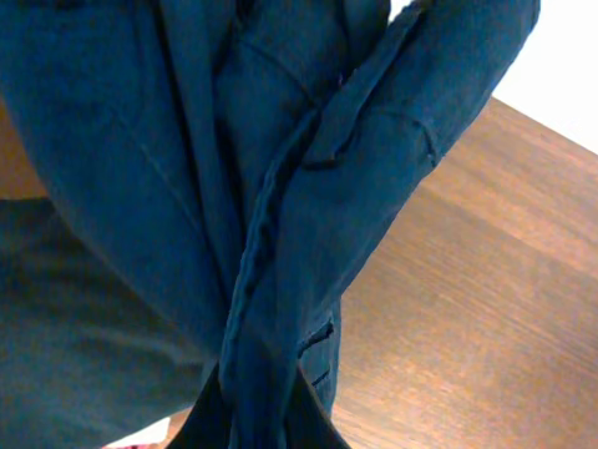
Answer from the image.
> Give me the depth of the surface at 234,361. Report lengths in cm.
approximately 8.5 cm
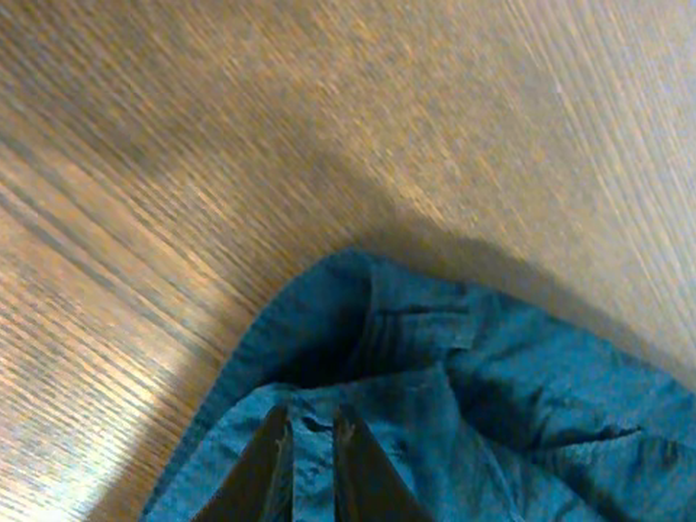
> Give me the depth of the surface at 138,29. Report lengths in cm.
approximately 11.9 cm
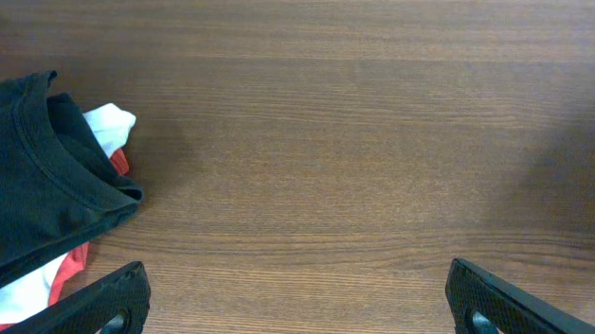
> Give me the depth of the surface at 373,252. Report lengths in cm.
approximately 31.2 cm
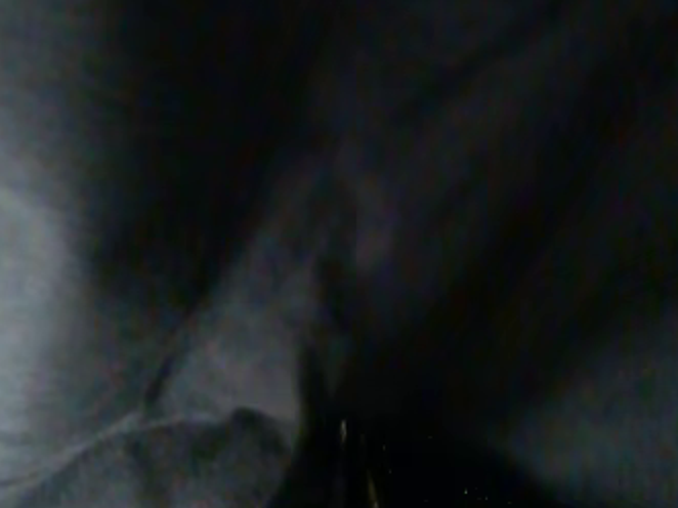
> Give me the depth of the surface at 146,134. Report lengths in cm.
approximately 12.8 cm
